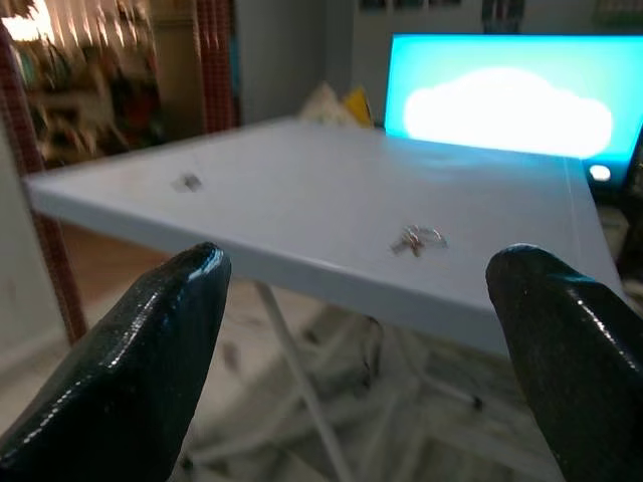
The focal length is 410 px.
<question>Which object, the keys seen at (417,239) or pixel (563,355), has more distance to the camera?</question>
<answer>the keys seen at (417,239)</answer>
<question>Can you estimate how far the keys seen at (417,239) is from pixel (459,258)? (Unit: centimeters) Round it.</question>
<answer>5 centimeters</answer>
<question>Give the depth of pixel (291,356) relative to the camera. (Unit: centimeters) Round it.</question>
<answer>73 centimeters</answer>
<question>Tell me the distance from the viewpoint to pixel (548,284). (Unit: centimeters) Round it.</question>
<answer>8 centimeters</answer>
<question>How far off is pixel (556,364) from whoever took this picture? (Unit: centimeters) Round it.</question>
<answer>7 centimeters</answer>
<question>Looking at this photo, what's the depth of pixel (459,258)? (Unit: centimeters) Round it.</question>
<answer>39 centimeters</answer>
<question>how far away is pixel (426,151) from the camera in this shot
(Unit: centimeters) Round it.</question>
<answer>87 centimeters</answer>
<question>For this image, determine the depth of pixel (525,277). (Unit: centimeters) Round it.</question>
<answer>9 centimeters</answer>
